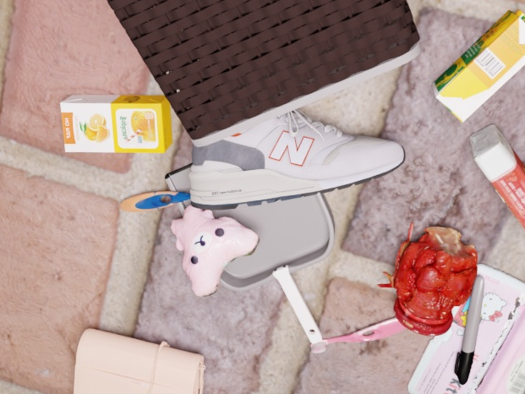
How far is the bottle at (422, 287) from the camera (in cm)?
88.6
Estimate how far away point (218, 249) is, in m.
0.86
